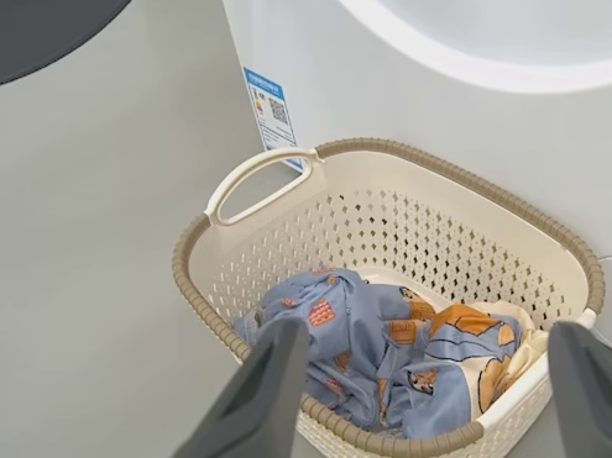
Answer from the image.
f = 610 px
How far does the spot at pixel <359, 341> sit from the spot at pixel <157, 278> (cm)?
26.4 centimetres
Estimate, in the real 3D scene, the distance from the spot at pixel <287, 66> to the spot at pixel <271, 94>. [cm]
5.6 centimetres
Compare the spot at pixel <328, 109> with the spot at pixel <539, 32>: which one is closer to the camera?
the spot at pixel <539, 32>
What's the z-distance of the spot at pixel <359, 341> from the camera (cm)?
42.9 centimetres
